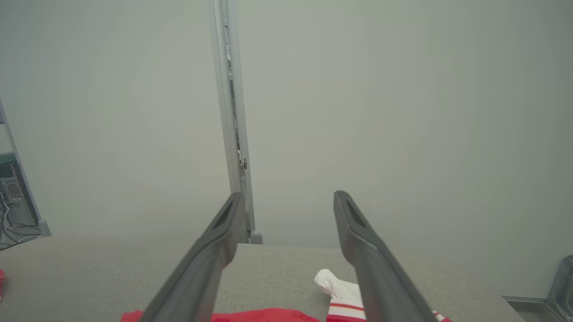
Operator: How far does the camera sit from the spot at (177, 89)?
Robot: 66.6 cm
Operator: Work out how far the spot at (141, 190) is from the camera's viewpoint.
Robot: 79.4 cm
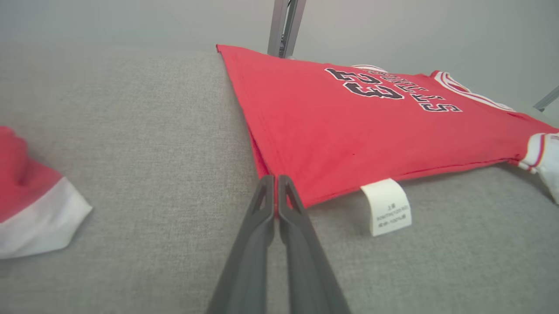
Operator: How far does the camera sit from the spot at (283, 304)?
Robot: 10.8 cm
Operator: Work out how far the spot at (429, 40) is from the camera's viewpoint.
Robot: 56.4 cm
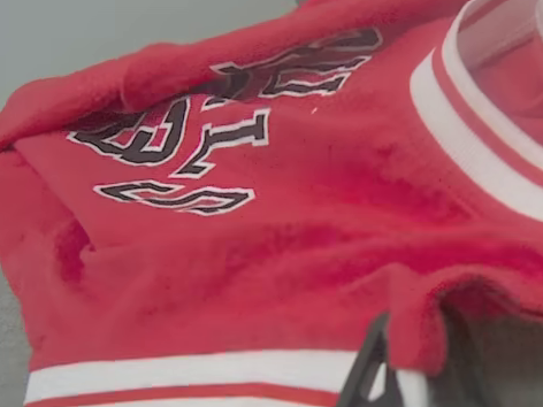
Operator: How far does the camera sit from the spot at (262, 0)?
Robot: 66.6 cm
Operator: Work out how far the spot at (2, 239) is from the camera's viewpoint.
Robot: 26.4 cm
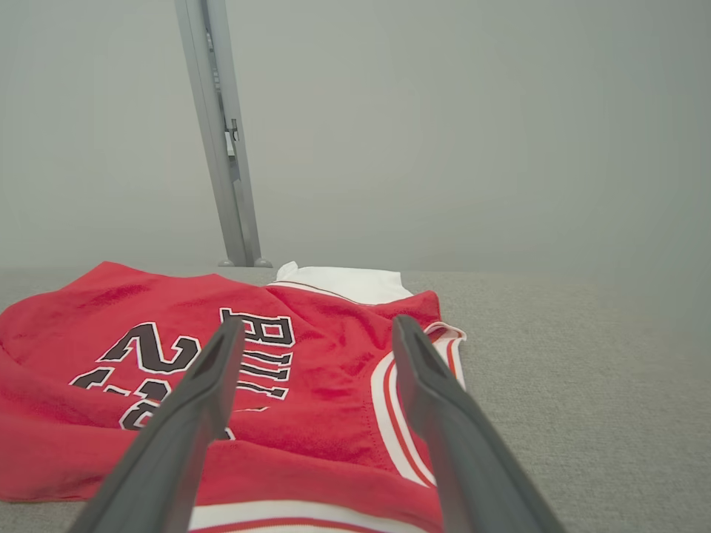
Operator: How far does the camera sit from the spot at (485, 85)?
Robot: 56.5 cm
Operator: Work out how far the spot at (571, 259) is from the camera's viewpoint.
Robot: 66.6 cm
